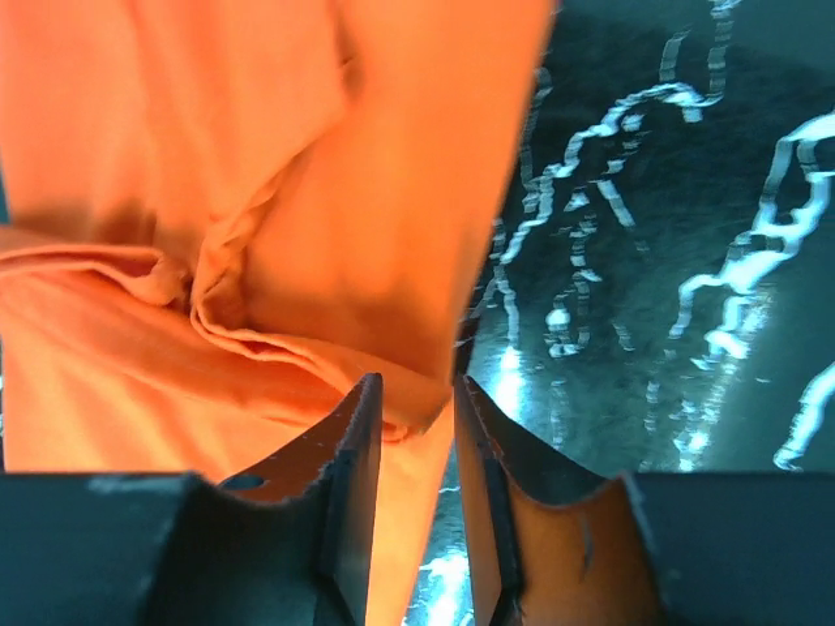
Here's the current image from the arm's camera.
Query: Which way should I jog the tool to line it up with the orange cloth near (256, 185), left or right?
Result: Left.
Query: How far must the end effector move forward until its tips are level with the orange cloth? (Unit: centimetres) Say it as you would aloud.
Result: Six centimetres.
